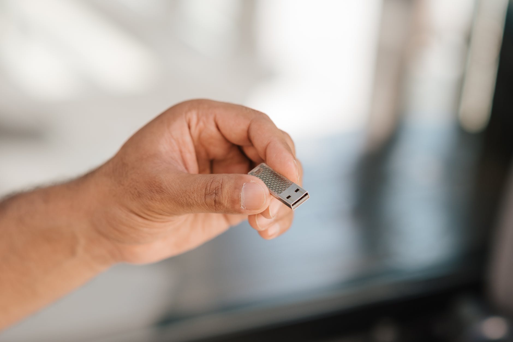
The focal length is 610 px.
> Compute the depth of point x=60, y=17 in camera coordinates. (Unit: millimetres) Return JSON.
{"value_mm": 429}
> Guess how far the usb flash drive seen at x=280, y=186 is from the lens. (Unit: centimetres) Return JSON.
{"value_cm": 30.1}
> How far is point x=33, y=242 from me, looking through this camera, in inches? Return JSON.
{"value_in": 14.8}
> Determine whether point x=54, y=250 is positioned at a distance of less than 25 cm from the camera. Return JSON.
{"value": false}
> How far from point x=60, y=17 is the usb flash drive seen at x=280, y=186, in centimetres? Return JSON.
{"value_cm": 22.8}
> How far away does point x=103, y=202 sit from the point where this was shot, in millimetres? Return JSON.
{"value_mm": 347}
